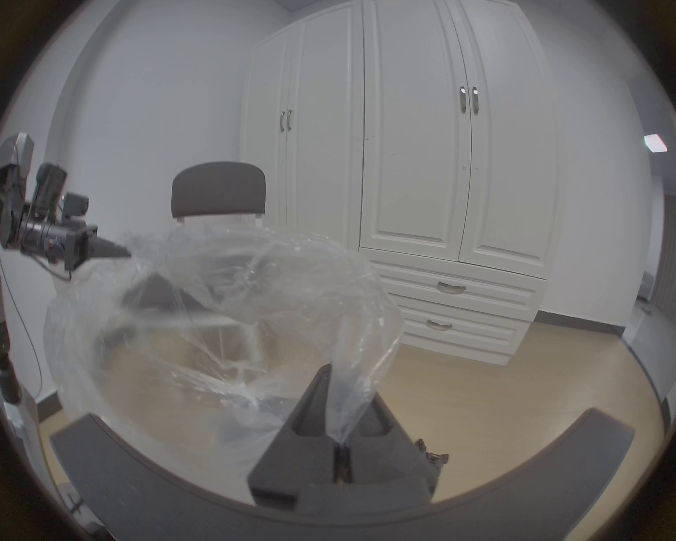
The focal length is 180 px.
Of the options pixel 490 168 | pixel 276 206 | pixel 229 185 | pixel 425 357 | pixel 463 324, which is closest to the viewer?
pixel 490 168

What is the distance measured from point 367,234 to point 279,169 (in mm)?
564

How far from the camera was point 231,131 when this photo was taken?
2.810 feet

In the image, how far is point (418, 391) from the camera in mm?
577

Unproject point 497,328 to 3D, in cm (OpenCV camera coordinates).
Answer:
(65.9, 23.6, 59.1)

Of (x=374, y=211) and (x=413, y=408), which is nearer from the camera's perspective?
(x=413, y=408)

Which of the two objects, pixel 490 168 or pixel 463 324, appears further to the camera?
pixel 463 324

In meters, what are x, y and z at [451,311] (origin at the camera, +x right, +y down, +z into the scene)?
(0.461, 0.165, 0.670)

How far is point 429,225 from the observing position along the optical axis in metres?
0.624

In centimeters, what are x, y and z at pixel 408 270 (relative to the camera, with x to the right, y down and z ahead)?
(27.8, -0.2, 70.5)

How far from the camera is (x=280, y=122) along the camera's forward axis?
0.742 m

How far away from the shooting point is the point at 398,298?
0.763 m

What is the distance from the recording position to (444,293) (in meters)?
0.660

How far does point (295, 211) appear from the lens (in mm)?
866

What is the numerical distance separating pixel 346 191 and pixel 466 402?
95.0cm

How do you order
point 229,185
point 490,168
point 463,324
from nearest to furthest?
1. point 490,168
2. point 229,185
3. point 463,324

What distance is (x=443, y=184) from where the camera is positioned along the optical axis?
555mm

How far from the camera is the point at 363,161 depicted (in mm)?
652

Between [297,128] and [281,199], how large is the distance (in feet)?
1.176

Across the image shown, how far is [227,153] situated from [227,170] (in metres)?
0.546

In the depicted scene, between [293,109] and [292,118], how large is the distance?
0.050 m

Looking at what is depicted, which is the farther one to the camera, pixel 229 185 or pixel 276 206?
pixel 276 206

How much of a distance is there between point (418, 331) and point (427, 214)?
50.7cm
